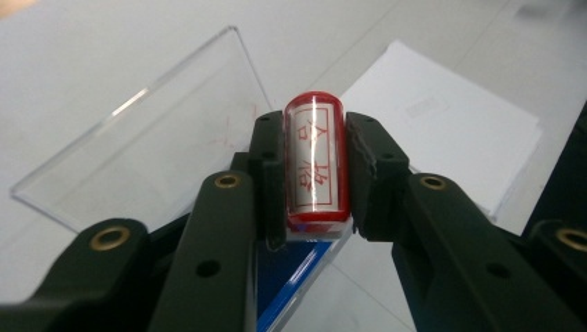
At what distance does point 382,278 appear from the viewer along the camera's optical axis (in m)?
0.199

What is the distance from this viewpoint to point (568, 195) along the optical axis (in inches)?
8.97

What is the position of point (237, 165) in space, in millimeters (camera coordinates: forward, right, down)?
(94, -18, 0)

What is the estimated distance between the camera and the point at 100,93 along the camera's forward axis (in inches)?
10.48

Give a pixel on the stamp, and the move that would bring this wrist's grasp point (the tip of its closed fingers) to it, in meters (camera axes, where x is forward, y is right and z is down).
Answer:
(314, 162), offset (-0.005, 0.003, 0.003)

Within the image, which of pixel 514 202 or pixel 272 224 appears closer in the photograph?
pixel 272 224

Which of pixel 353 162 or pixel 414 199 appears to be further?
pixel 353 162

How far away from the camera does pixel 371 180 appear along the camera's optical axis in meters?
0.084

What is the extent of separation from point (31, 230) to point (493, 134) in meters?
0.361

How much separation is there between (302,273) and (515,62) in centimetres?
28.7

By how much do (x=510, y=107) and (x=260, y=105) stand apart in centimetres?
21.9

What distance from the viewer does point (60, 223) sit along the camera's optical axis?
0.145m

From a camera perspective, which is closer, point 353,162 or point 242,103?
point 353,162

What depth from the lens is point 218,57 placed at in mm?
270

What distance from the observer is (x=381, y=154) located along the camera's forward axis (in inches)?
3.34

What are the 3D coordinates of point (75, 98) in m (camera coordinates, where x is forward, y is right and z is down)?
(0.263, -0.193, -0.059)

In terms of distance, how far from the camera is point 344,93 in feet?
0.883

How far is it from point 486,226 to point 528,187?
0.708 feet
